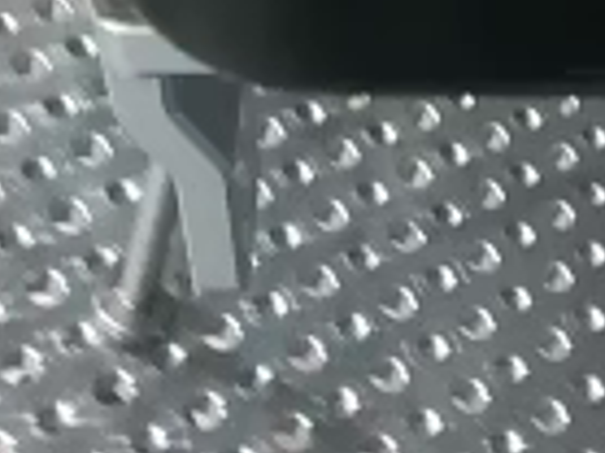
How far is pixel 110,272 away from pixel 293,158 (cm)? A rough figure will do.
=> 6 centimeters
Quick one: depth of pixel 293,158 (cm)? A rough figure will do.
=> 34 centimeters
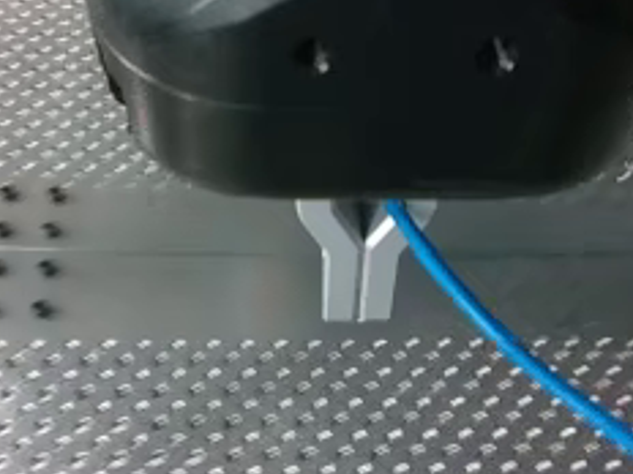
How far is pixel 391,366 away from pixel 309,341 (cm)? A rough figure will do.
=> 5 centimeters
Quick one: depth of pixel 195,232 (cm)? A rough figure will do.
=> 53 centimeters
